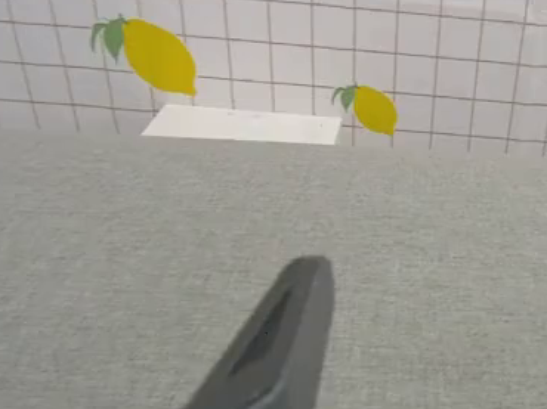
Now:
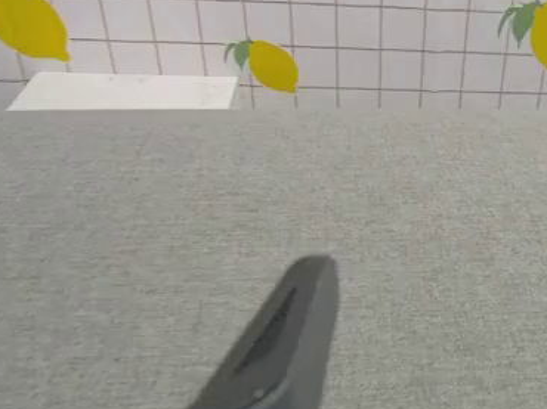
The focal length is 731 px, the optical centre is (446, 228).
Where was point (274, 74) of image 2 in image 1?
[374, 117]
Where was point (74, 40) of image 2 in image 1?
[202, 77]
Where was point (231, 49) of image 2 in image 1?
[339, 92]
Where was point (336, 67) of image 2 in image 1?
[432, 113]
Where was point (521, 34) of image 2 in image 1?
out of view
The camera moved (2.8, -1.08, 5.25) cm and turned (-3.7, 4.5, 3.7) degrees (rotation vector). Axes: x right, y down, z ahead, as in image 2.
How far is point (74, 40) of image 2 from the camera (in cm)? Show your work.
Same point in image 1: (202, 77)
Lens distortion: small
Without the rotation = (202, 77) rotated by (3.7, -4.5, -3.7) degrees = (121, 40)
Shift in x = 121 - 74 = 47 px
Pixels from centre = 121 - 446 = -325 px
Depth = (focal length * move right - pixels from centre * move ahead) / shift = (731 * 2.8 - (-325) * 5.25) / 47 = (2046.8 - (-1706.25)) / 47 = 3753.05 / 47 = 79.9 cm
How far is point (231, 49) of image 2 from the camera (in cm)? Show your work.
Same point in image 1: (339, 92)
Lens distortion: small
Without the rotation = (339, 92) rotated by (3.7, -4.5, -3.7) degrees = (267, 49)
Shift in x = 267 - 231 = 36 px
Pixels from centre = 267 - 446 = -179 px
Depth = (focal length * move right - pixels from centre * move ahead) / shift = (731 * 2.8 - (-179) * 5.25) / 36 = (2046.8 - (-939.75)) / 36 = 2986.55 / 36 = 83.0 cm
